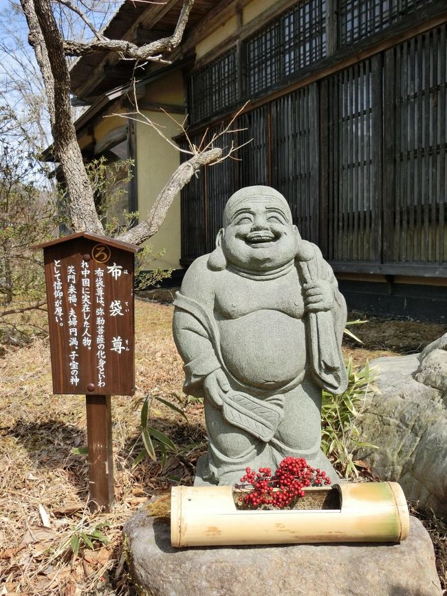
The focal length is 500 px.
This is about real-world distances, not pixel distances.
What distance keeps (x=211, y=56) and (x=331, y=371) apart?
347 inches

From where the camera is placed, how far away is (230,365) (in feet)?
9.07

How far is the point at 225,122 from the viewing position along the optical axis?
9.38m

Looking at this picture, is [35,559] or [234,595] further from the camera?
[35,559]

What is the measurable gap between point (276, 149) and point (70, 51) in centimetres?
403

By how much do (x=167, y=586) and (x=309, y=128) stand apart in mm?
6865

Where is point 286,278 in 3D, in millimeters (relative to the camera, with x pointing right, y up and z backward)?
(356, 111, -2812)

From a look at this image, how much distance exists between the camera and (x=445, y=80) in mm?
5746

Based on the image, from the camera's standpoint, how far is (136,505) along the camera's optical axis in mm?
3148

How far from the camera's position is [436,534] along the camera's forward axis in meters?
2.81

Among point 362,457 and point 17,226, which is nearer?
point 362,457

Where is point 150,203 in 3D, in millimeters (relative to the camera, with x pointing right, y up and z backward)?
(-1666, 2151, -11305)

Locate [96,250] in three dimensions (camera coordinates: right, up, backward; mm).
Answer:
(-710, 264, -2781)

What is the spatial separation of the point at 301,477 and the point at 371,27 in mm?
6197

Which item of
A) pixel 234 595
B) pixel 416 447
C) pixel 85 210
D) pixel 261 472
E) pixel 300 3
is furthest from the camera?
pixel 300 3

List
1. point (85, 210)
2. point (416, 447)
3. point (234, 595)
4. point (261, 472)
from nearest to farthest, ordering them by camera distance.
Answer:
point (234, 595)
point (261, 472)
point (416, 447)
point (85, 210)

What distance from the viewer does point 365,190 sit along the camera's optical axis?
688cm

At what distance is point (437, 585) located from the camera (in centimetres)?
225

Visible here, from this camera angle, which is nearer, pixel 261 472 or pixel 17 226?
pixel 261 472

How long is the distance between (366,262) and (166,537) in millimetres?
5319

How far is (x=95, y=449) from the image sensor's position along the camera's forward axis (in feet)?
9.75

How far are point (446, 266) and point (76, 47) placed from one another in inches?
188

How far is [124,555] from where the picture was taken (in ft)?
8.52
